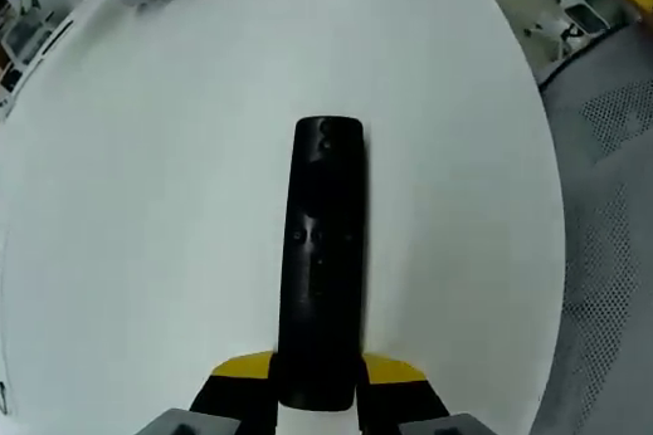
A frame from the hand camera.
Estimate depth: the white table at column 133, row 214. Use cm. Use a full sentence.
=> From the viewpoint of this photo, the white table at column 133, row 214 is 15.1 cm away.
need width of the long black remote control at column 321, row 263
Use cm. Use a full sentence.
=> The width of the long black remote control at column 321, row 263 is 3.7 cm.
